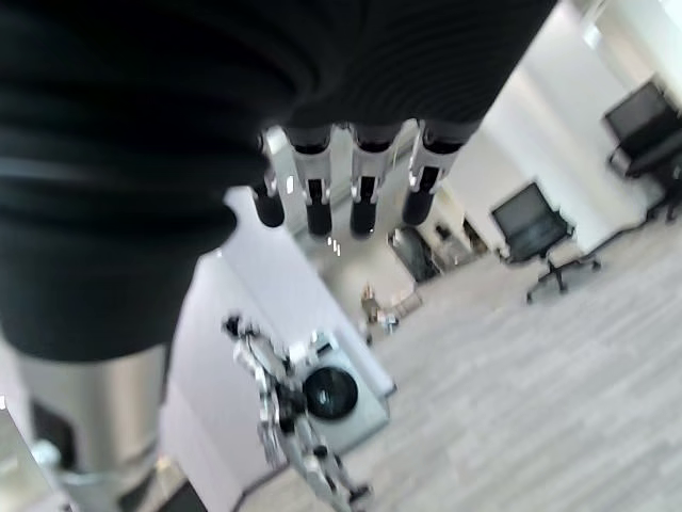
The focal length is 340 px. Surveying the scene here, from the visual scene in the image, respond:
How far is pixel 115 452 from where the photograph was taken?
81mm

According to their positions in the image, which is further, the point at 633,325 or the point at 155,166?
the point at 633,325

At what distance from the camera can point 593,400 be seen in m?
1.210

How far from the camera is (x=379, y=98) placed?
0.079m

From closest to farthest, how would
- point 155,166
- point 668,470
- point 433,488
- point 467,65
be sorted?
point 155,166 → point 467,65 → point 668,470 → point 433,488

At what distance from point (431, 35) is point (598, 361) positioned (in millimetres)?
1778

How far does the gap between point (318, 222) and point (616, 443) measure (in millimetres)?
1288

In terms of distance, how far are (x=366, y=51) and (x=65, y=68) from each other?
0.050 m

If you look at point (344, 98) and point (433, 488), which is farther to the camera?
point (433, 488)

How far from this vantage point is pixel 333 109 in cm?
8.2

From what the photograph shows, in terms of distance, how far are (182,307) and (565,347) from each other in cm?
198.0

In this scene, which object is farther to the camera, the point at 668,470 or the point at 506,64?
the point at 668,470

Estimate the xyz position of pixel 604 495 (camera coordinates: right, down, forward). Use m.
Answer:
(0.728, 0.580, 0.864)

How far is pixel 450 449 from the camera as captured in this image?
145.9 centimetres

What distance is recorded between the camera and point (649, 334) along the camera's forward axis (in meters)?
1.336

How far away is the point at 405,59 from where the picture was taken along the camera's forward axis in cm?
6.8

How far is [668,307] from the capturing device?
4.621ft

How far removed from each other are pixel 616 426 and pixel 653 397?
0.153 meters

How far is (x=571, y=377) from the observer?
4.580ft

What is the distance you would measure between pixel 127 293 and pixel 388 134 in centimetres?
9.7

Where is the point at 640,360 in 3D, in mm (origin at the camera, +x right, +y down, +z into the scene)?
(1169, 324, 1239)

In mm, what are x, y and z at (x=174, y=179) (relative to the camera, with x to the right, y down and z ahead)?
(-24, -15, 54)

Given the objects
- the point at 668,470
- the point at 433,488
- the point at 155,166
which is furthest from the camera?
the point at 433,488
